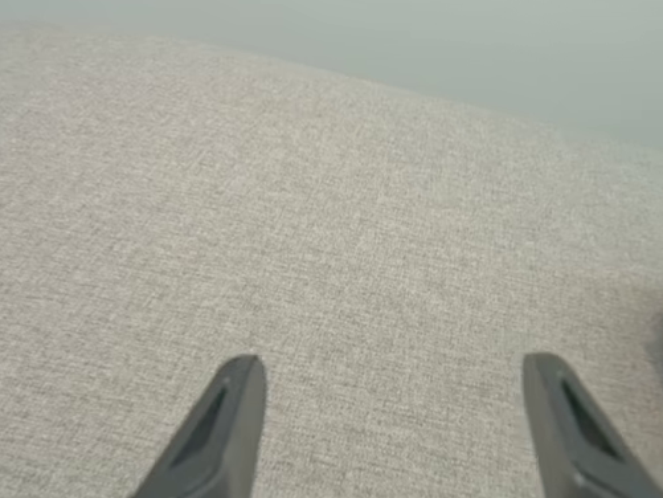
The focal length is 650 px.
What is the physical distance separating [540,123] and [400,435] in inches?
10.47

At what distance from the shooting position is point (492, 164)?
1.059 feet

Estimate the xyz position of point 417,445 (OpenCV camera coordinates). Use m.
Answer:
(0.024, 0.056, 0.182)

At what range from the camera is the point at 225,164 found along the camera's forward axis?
290mm

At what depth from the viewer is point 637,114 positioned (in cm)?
62.0

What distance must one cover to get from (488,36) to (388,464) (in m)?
0.520

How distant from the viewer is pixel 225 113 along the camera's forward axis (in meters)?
0.334

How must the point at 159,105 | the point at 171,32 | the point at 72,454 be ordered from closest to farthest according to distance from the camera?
the point at 72,454 < the point at 159,105 < the point at 171,32

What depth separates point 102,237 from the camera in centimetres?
24.3

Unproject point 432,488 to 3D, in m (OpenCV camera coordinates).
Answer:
(0.027, 0.065, 0.173)

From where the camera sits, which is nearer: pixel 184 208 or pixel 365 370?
pixel 365 370

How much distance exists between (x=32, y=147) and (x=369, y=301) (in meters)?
0.162

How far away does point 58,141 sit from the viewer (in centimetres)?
29.4

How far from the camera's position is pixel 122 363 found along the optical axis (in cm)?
19.8

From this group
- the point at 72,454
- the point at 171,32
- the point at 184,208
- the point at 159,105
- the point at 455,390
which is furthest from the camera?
the point at 171,32

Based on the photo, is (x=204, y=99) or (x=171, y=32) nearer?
(x=204, y=99)

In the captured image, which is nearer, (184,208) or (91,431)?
(91,431)

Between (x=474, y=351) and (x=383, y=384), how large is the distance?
0.035 m

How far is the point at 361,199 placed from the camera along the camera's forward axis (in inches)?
10.99

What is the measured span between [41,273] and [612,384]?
0.191 meters

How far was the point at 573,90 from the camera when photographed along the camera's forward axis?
62.1 centimetres

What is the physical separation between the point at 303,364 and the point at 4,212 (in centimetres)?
12.9

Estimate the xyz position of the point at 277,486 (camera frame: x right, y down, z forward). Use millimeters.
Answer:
(-14, 62, 170)
